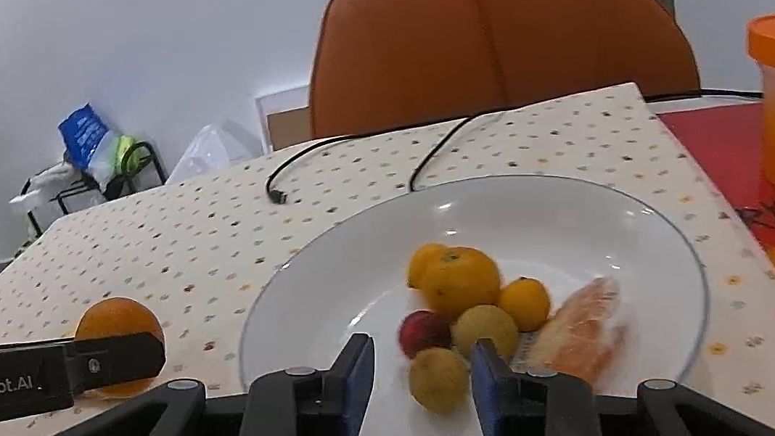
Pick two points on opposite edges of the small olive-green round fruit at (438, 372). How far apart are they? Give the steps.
True size: about 2.6 cm
Edges: (438, 348), (438, 413)
Size in pixels = 413 - 348 = 65 px
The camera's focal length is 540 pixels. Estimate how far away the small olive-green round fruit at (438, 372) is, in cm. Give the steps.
Distance from the camera = focal length * true size / size in pixels = 540 * 2.6 / 65 = 21.6 cm
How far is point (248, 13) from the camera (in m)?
1.583
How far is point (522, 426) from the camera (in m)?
0.092
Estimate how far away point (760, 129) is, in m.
0.381
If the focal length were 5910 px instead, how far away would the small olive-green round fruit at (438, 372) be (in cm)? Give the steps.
Distance from the camera = focal length * true size / size in pixels = 5910 * 2.6 / 65 = 236.4 cm
